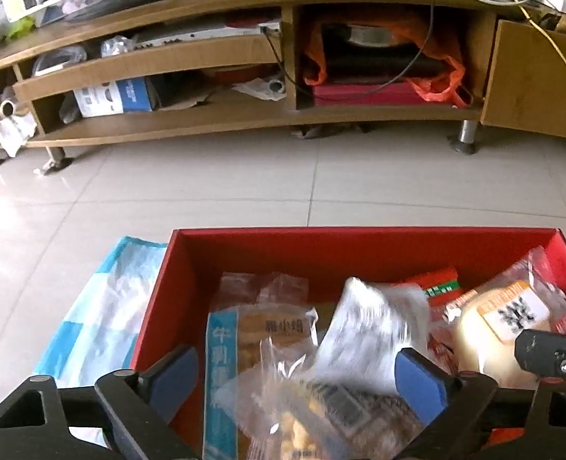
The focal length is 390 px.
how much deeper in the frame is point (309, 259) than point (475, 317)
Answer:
0.076 metres.
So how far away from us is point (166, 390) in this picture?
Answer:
0.107 metres.
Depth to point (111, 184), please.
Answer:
0.907 metres.
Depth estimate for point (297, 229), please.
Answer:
0.257 metres.
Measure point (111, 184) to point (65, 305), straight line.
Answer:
0.360 metres.
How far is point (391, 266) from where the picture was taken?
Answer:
0.267 metres.
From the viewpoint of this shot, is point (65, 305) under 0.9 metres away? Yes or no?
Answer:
Yes.
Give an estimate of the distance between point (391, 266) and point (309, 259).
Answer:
0.059 metres.
